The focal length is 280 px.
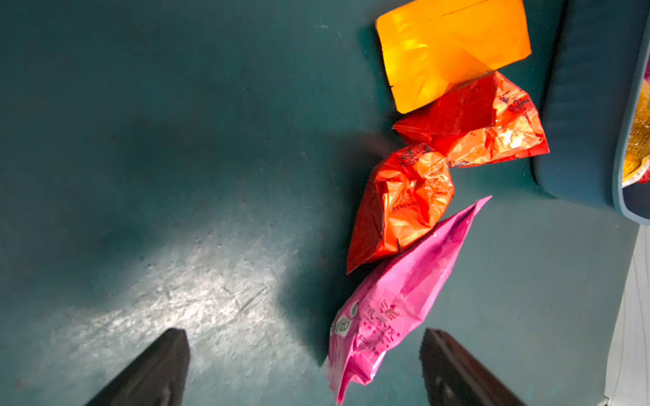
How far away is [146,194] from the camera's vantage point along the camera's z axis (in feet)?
0.391

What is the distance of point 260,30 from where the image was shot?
5.22 inches

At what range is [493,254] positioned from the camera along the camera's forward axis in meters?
0.277

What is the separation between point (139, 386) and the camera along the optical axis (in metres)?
0.067

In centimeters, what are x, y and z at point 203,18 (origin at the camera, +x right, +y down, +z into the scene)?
(-5.4, -7.7, 11.9)

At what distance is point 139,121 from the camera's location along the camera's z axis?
11.3 centimetres

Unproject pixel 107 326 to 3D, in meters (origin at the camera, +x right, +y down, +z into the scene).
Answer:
(-0.096, 0.051, 0.120)

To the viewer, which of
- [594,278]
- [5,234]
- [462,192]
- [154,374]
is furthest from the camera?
[594,278]

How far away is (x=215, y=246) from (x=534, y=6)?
31.5cm

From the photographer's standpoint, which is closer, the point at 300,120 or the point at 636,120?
the point at 300,120

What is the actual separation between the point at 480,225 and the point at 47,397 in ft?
0.969

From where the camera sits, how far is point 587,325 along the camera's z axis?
445 mm

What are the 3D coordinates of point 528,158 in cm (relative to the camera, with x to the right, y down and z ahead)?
(19.4, -4.1, 28.2)

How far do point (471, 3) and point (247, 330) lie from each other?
227mm

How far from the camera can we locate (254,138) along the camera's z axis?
0.460 feet

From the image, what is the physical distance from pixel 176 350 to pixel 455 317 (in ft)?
0.795

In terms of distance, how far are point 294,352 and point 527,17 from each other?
1.019 ft

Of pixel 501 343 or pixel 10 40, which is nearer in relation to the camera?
pixel 10 40

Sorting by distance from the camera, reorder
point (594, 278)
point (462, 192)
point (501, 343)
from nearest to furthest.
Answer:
point (462, 192), point (501, 343), point (594, 278)

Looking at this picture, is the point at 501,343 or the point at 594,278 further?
the point at 594,278

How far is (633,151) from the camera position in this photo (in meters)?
0.252

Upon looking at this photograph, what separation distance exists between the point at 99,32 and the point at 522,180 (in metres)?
0.333

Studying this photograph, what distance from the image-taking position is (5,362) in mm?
104
